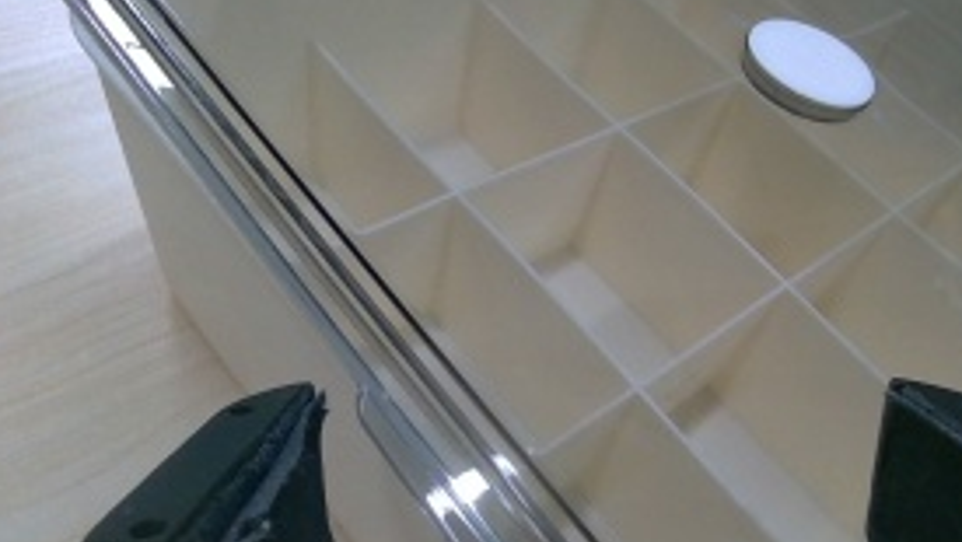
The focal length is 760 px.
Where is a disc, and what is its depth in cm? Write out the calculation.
Pixel: (809, 68)
Edge pixels: (746, 47), (869, 96)
Apparent size = sqrt((869 - 746)**2 + (96 - 47)**2) = 132 px
Real size ~ 3.4 cm
Depth = focal length * real size / apparent size = 760 * 3.4 / 132 = 19.6 cm
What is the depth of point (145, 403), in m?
0.183
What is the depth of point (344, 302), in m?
0.114
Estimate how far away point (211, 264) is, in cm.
15.7
